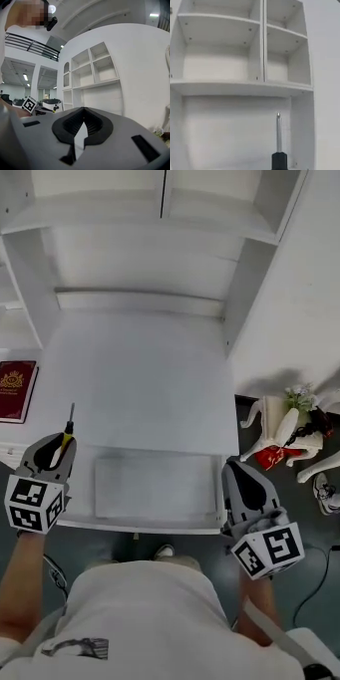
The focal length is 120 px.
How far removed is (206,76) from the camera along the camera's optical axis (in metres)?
0.754

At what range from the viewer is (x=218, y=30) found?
2.265 feet

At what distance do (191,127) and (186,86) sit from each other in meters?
0.287

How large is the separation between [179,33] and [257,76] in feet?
1.459

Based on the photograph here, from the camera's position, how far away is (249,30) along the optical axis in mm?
702

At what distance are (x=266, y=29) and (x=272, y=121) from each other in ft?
1.827

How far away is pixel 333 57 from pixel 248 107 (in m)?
0.915

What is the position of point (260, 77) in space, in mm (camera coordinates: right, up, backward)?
(24, 32, -585)

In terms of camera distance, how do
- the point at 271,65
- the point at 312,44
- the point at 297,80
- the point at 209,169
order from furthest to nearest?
the point at 312,44, the point at 271,65, the point at 297,80, the point at 209,169

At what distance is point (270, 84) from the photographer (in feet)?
1.900

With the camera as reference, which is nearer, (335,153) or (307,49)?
(307,49)

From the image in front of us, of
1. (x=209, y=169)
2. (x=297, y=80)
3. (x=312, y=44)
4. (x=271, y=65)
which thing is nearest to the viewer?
(x=209, y=169)

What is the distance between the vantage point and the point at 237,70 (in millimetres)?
811

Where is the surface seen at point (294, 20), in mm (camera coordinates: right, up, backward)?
(264, 477, -884)

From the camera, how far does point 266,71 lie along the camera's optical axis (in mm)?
595

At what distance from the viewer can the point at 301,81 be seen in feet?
2.442

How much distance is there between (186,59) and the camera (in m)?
0.750

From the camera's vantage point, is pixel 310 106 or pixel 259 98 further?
pixel 259 98

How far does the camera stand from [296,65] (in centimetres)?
81.1

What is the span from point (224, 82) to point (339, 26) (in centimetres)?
141.9

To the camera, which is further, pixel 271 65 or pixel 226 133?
pixel 271 65

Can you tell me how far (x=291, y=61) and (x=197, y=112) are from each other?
691mm

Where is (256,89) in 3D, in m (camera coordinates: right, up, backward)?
(0.010, -0.022, -0.649)
